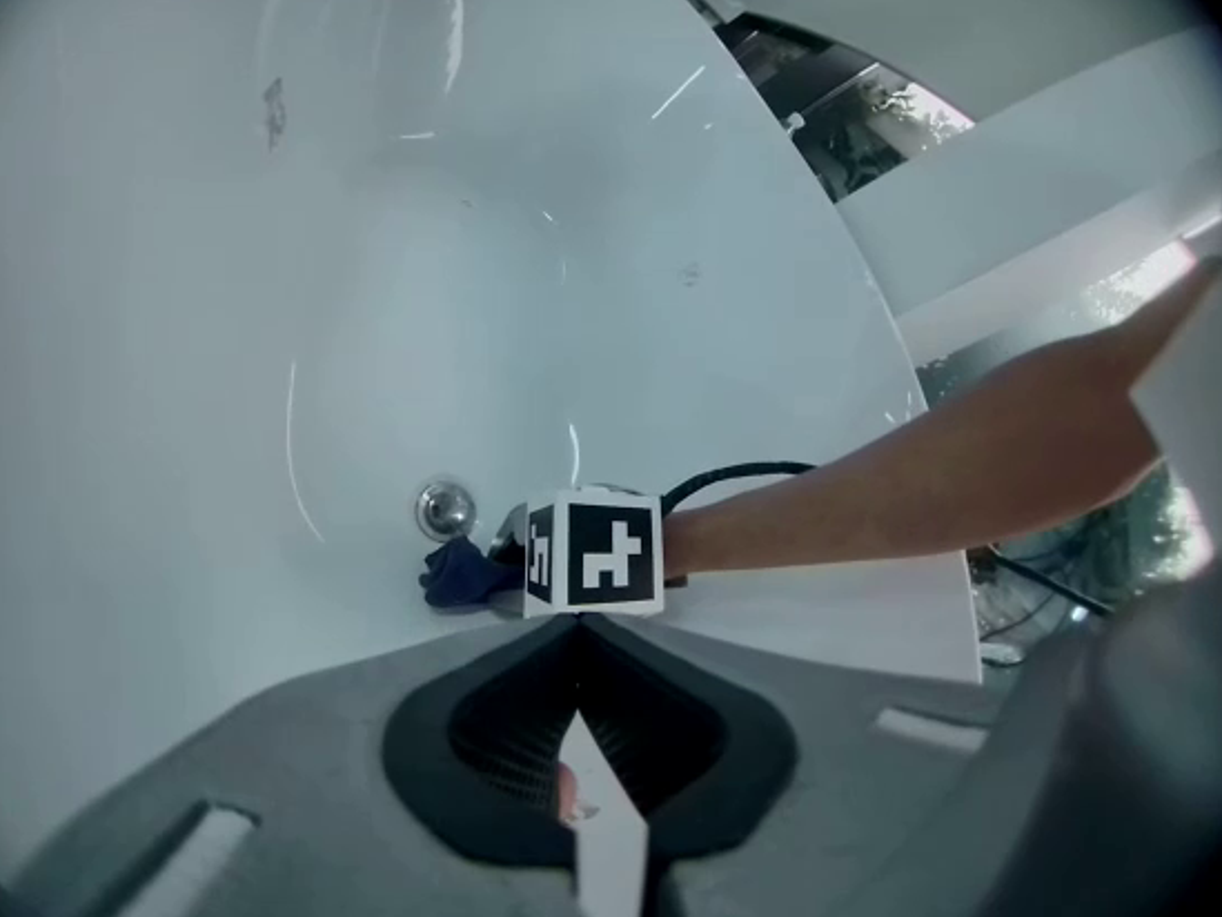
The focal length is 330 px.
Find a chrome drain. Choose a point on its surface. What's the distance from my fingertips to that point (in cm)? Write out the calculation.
Where the fingertips would meet: pixel (602, 609), depth ≈ 11.0 cm
Chrome drain: pixel (446, 508), depth ≈ 36.8 cm
Forward = object depth − fingertip depth = 36.8 − 11.0 = 25.8 cm
Right of the fingertips ≈ -16.1 cm
Down from the fingertips ≈ 0.9 cm
Total distance = √(forward² + right² + down²) = √(25.8² + (-16.1)² + 0.9²) = 30.4 cm
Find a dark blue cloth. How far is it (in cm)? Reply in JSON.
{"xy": [461, 573], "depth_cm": 29.0}
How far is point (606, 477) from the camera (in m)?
0.45
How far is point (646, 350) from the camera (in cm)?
46.6
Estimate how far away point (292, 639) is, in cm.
23.9
